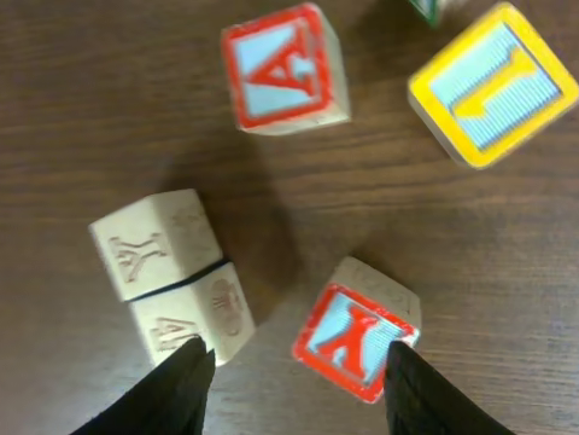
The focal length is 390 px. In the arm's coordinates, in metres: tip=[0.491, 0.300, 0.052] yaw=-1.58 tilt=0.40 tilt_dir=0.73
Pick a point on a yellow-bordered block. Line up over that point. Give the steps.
Yellow-bordered block: pixel (495, 83)
Going straight down, the gripper lands at: (318, 319)
Gap right in the picture ≈ 0.044 m
Gap up in the picture ≈ 0.066 m
Picture right, in the arm's axes = (cos(yaw), sin(yaw)) = (cos(-1.58), sin(-1.58)) = (-0.009, -1.000)
Picture up, in the arm's axes = (-sin(yaw), cos(yaw)) = (1.000, -0.009)
Move = gap right × picture right + gap up × picture up = 0.044 × (-0.009, -1.000) + 0.066 × (1.000, -0.009) = (0.066, -0.045) m
New position = tip + move = (0.491, 0.300) + (0.066, -0.045) = (0.557, 0.255) m
Length of the move = √(0.066² + (-0.045)²) = 0.080 m
Already lined up (within 0.02 m)? 0.080 ≥ 0.02, so no
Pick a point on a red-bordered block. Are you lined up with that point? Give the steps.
Red-bordered block: pixel (352, 329)
Going straight down, the gripper lands at: (318, 319)
Gap right in the picture ≈ 0.010 m
Gap up in the picture ≈ -0.003 m
Picture right, in the arm's axes = (cos(yaw), sin(yaw)) = (cos(-1.58), sin(-1.58)) = (-0.009, -1.000)
Picture up, in the arm's axes = (-sin(yaw), cos(yaw)) = (1.000, -0.009)
Move = gap right × picture right + gap up × picture up = 0.010 × (-0.009, -1.000) + (-0.003) × (1.000, -0.009) = (-0.003, -0.010) m
New position = tip + move = (0.491, 0.300) + (-0.003, -0.010) = (0.488, 0.290) m
Length of the move = √((-0.003)² + (-0.010)²) = 0.010 m
Lined up (within 0.02 m)? 0.010 < 0.02, so yes
